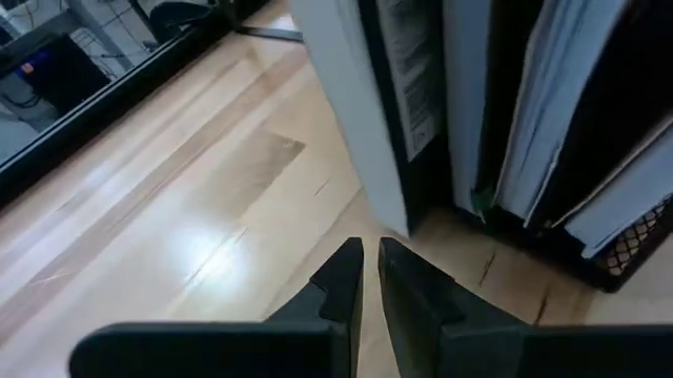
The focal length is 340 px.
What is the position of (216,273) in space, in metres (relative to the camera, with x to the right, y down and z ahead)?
(-0.055, 0.036, 0.152)

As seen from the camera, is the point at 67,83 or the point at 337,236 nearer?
the point at 337,236

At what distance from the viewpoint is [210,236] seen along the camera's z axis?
16.7 cm

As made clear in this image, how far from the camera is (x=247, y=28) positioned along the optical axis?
1.051 ft

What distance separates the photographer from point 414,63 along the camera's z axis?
0.272ft

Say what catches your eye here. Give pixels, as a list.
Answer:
- white book [358,125]

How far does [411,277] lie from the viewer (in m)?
0.076

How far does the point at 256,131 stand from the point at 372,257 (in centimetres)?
12.0

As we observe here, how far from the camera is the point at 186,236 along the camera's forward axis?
172 millimetres

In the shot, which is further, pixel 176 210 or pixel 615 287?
pixel 176 210

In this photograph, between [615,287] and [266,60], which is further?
[266,60]

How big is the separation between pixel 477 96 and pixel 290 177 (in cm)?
10.9

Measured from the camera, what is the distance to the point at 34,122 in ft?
6.327

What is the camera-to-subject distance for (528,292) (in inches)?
4.26

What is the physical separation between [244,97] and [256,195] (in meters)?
0.100

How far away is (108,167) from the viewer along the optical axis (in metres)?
0.239

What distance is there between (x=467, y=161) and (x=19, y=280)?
24.3cm

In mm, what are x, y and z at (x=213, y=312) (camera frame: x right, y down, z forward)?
(-52, 49, 139)
